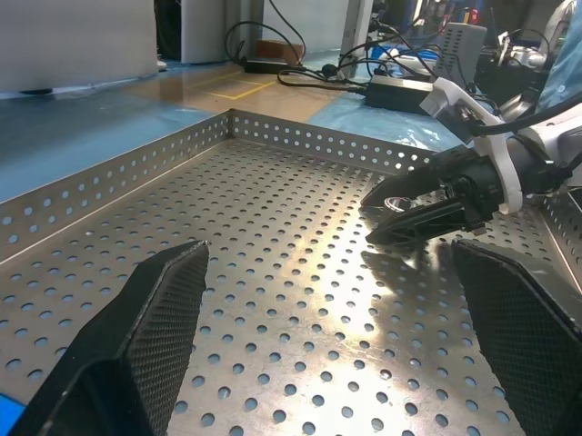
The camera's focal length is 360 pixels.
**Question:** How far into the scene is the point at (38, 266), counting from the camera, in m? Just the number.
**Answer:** 0.238

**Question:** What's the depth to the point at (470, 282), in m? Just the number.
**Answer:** 0.094

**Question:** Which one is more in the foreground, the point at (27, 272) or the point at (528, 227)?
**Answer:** point at (27, 272)

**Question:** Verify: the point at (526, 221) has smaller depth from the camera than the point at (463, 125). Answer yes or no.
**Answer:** No.

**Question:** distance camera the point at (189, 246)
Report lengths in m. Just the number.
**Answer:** 0.093

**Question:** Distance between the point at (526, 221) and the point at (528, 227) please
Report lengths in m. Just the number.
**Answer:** 0.014

